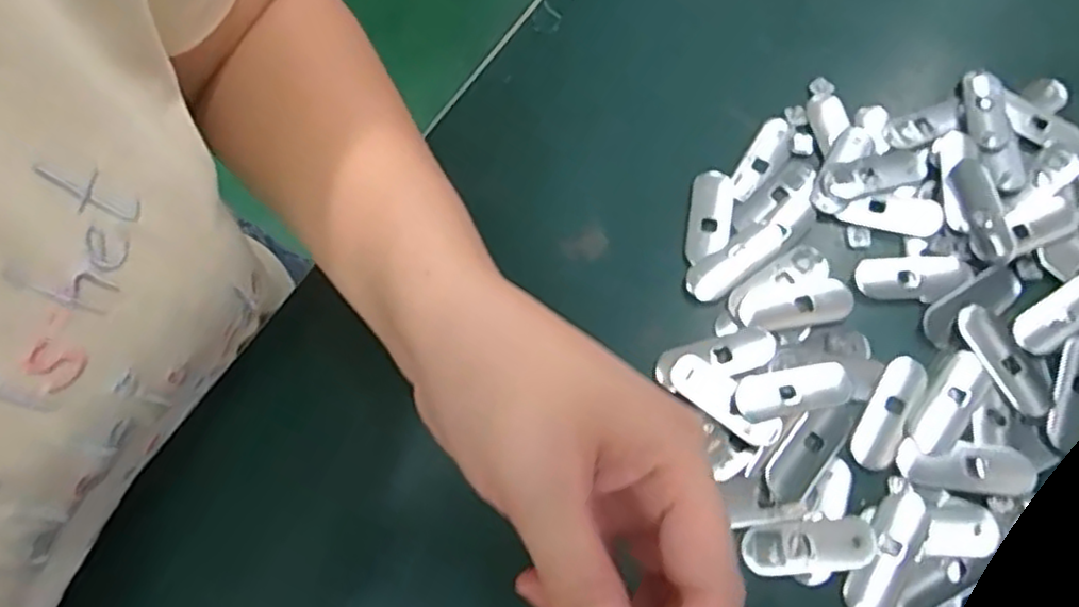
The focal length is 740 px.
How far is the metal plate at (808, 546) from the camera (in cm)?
28.7
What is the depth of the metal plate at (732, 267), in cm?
33.5
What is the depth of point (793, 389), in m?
0.308
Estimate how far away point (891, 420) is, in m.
0.304
